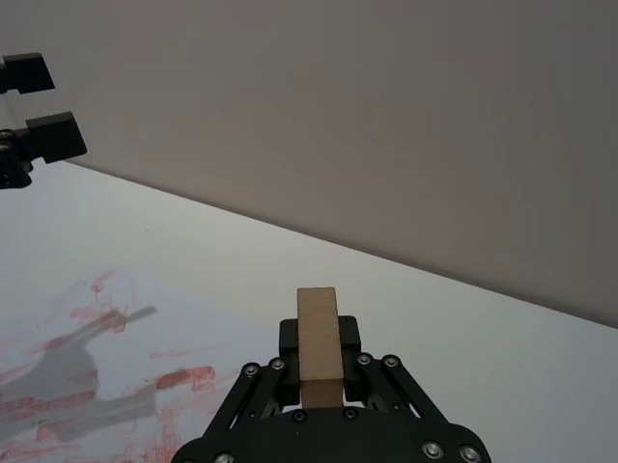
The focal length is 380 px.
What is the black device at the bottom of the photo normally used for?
It is a gripper, used for grasping and holding objects.
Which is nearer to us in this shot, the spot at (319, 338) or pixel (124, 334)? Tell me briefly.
The spot at (319, 338) sits closer.
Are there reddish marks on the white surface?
Yes, there are.
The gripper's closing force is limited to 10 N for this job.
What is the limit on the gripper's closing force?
10 N
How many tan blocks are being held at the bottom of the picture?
There is one tan block being held.
